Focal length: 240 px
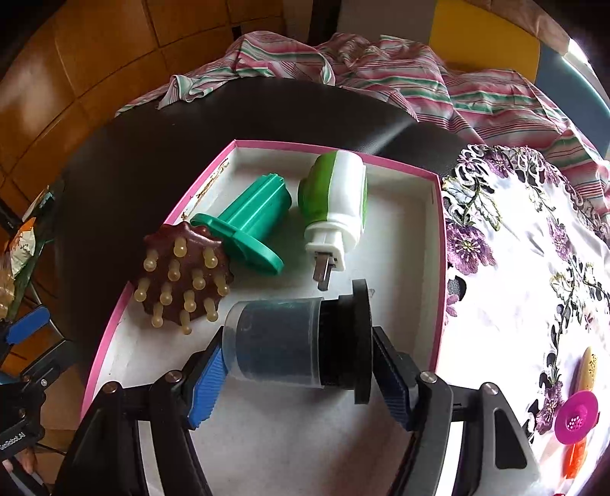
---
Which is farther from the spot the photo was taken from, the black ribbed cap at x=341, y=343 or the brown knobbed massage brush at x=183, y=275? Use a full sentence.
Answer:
Depth comparison of the black ribbed cap at x=341, y=343 and the brown knobbed massage brush at x=183, y=275: the farther is the brown knobbed massage brush.
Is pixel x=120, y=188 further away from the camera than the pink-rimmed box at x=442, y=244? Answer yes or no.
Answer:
Yes
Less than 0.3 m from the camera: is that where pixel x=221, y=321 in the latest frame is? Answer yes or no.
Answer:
Yes
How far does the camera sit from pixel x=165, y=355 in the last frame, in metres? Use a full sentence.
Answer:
The distance between the lens and pixel x=165, y=355 in the last frame is 0.132 m.
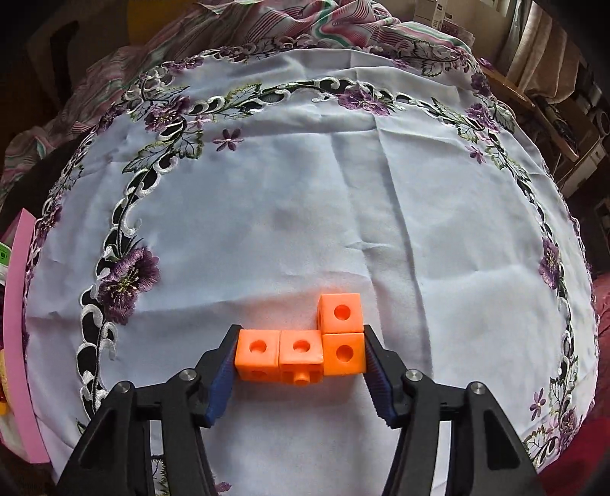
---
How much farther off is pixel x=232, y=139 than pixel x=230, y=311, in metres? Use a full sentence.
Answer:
The additional distance from the camera to pixel x=232, y=139, beyond pixel x=230, y=311, is 0.051 m.
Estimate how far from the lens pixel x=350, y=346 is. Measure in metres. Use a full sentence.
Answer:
From the lens, pixel x=350, y=346 is about 0.099 m away.
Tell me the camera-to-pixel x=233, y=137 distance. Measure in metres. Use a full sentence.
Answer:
The distance from the camera to pixel x=233, y=137 is 0.179 m.
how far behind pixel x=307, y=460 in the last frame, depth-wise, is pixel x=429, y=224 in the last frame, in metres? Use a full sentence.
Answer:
Behind pixel x=307, y=460 in the last frame, at a greater camera distance, sits pixel x=429, y=224 in the last frame, by 0.054 m.
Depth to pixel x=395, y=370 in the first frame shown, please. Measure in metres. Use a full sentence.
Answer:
The distance from the camera to pixel x=395, y=370 in the first frame shown is 0.075 m.
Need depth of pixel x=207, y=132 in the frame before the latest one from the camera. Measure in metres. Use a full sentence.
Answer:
The camera sees pixel x=207, y=132 in the frame before the latest one at a depth of 0.279 m.
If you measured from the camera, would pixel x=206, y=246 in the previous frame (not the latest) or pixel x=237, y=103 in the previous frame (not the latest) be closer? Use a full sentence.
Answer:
Of pixel x=206, y=246 in the previous frame (not the latest) and pixel x=237, y=103 in the previous frame (not the latest), the lower depth value goes to pixel x=206, y=246 in the previous frame (not the latest).
